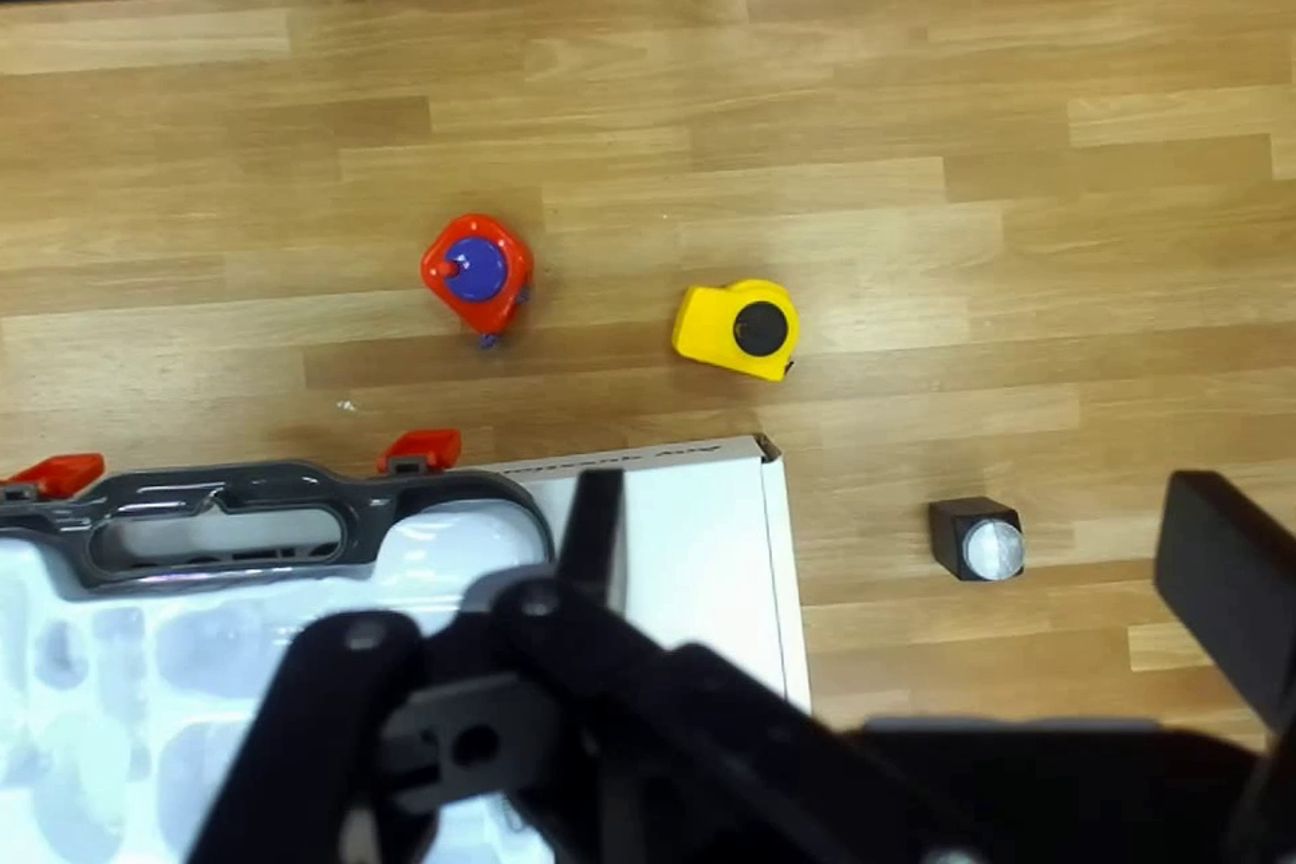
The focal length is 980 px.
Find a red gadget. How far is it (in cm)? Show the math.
Position in the image: (476, 271)
Endpoints: (443, 231), (516, 309)
Size in pixels = √((516 − 443)² + (309 − 231)²) = 107 px
Actual size ≈ 5.7 cm
Depth = focal length × actual size ÷ size in pixels = 980 × 5.7 ÷ 107 = 52.2 cm
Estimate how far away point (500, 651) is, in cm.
11.0
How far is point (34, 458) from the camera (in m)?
0.555
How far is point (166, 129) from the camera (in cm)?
54.8
